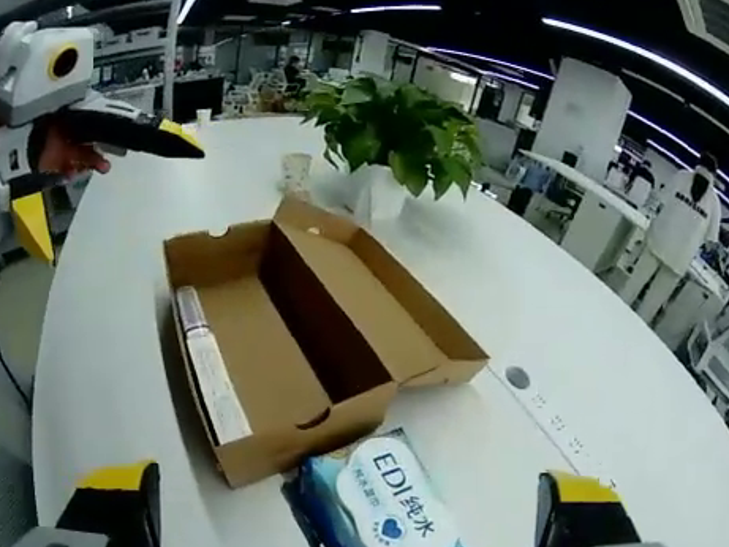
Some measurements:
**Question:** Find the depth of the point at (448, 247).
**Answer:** 67.9 cm

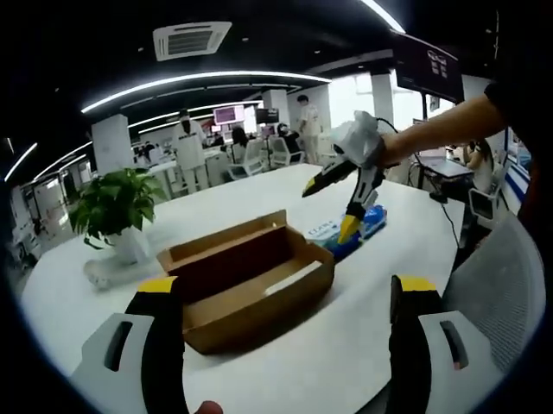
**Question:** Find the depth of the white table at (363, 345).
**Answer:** 20.6 cm

